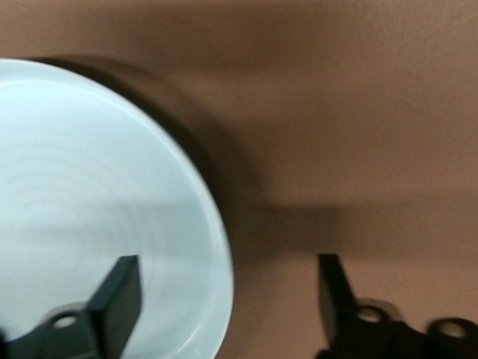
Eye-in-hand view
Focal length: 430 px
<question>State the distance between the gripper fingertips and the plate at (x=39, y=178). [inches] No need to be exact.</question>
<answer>Approximately 3 in.</answer>
